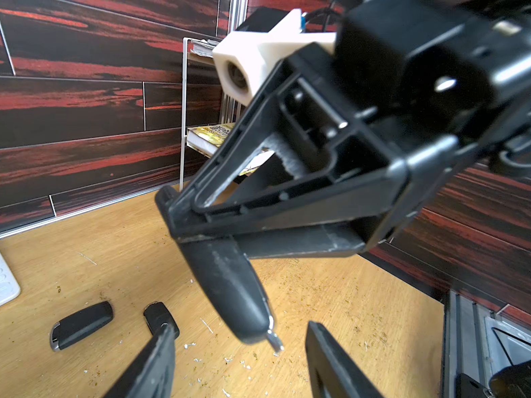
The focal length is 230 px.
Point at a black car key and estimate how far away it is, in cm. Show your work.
Position in the image: (85, 321)
Endpoints: (73, 313), (86, 336)
Span in the image = sqrt((86 - 73)**2 + (336 - 313)**2) = 26 px
Physical span ~ 3.8 cm
Distance = focal length * physical span / span in the image = 230 * 3.8 / 26 = 33.6 cm
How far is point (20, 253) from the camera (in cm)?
41.4
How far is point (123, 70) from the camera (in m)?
0.503
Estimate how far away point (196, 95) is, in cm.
68.5
